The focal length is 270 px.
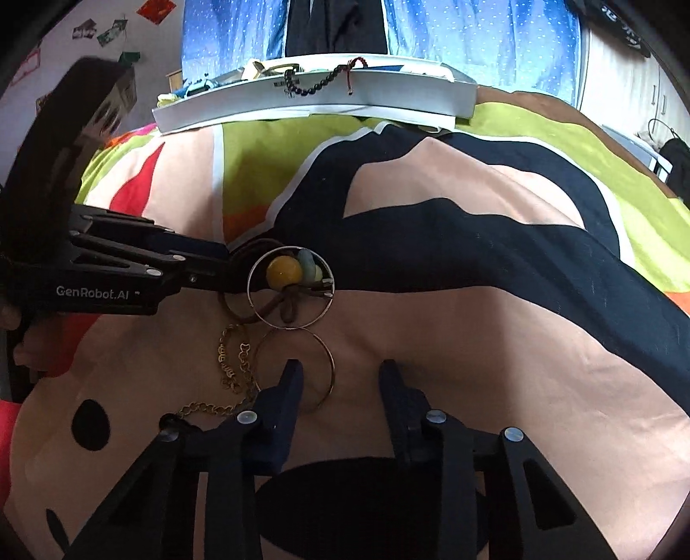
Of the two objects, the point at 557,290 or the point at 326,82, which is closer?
the point at 557,290

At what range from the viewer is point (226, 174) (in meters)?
0.174

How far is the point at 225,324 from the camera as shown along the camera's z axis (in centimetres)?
14.4

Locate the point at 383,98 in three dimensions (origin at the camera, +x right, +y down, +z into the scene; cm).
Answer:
(3.5, -16.6, 17.0)

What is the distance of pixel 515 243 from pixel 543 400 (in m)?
0.079

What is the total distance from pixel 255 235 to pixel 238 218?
0.024m

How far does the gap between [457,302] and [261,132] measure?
0.644 ft

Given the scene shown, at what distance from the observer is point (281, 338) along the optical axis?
131 millimetres

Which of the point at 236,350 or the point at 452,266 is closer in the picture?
the point at 452,266

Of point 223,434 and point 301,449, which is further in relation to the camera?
point 301,449

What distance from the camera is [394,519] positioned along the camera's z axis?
76 millimetres

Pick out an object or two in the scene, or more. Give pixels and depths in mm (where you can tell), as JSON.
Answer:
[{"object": "yellow bead", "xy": [285, 269], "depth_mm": 125}, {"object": "thin gold hoop", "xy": [332, 372]}, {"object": "black bead bracelet", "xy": [320, 85]}, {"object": "gold chain", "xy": [233, 366]}]

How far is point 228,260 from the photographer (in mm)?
151

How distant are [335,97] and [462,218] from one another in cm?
15.5

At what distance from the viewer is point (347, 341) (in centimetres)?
12.1

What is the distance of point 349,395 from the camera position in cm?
11.2

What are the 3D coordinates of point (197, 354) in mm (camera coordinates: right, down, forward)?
(-82, 32, 135)

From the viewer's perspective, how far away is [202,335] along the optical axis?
0.141 m
